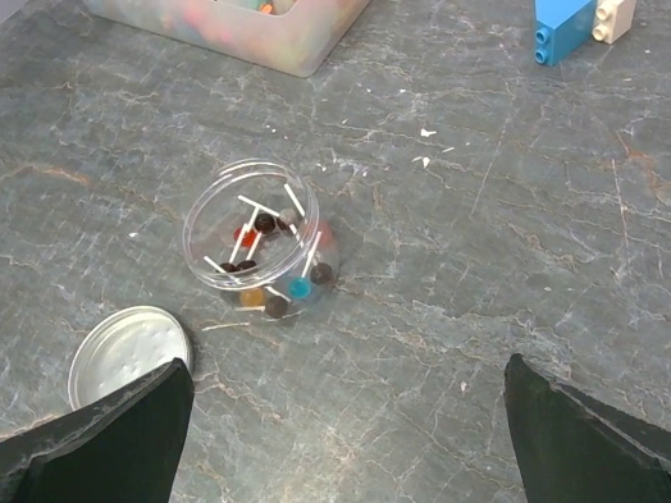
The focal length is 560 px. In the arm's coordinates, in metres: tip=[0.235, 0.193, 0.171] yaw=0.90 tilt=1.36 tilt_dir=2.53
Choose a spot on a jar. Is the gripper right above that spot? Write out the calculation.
Jar: pixel (258, 242)
Spot straight below the gripper: (421, 476)
Gap right in the image: about -0.102 m
Gap up in the image: about 0.158 m
Image right, in the arm's axes = (cos(yaw), sin(yaw)) = (cos(0.90), sin(0.90)) = (0.622, 0.783)
Image up, in the arm's axes = (-sin(yaw), cos(yaw)) = (-0.783, 0.622)
Move = gap right * image right + gap up * image up = -0.102 * (0.622, 0.783) + 0.158 * (-0.783, 0.622) = (-0.187, 0.018) m
New position = tip + move = (0.235, 0.193) + (-0.187, 0.018) = (0.048, 0.211) m
Distance to move = sqrt((-0.187)^2 + 0.018^2) = 0.188 m
Lined up (within 0.02 m)? 0.188 >= 0.02, so no
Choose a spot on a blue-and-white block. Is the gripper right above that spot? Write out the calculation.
Blue-and-white block: pixel (564, 41)
Spot straight below the gripper: (421, 476)
Gap right in the image: about 0.114 m
Gap up in the image: about 0.275 m
Image right, in the arm's axes = (cos(yaw), sin(yaw)) = (cos(0.90), sin(0.90)) = (0.622, 0.783)
Image up, in the arm's axes = (-sin(yaw), cos(yaw)) = (-0.783, 0.622)
Move = gap right * image right + gap up * image up = 0.114 * (0.622, 0.783) + 0.275 * (-0.783, 0.622) = (-0.144, 0.260) m
New position = tip + move = (0.235, 0.193) + (-0.144, 0.260) = (0.091, 0.453) m
Distance to move = sqrt((-0.144)^2 + 0.260^2) = 0.297 m
Lined up (within 0.02 m)? 0.297 >= 0.02, so no
